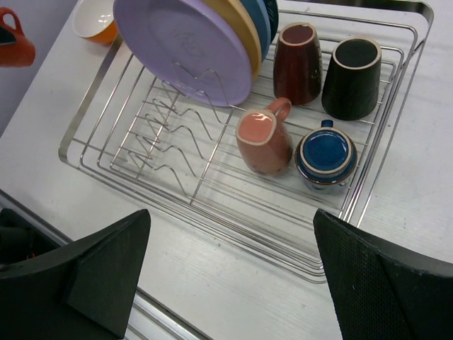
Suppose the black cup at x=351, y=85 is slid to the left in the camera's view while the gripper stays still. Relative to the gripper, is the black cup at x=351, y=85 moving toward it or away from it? toward it
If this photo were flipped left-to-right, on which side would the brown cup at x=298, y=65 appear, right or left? left
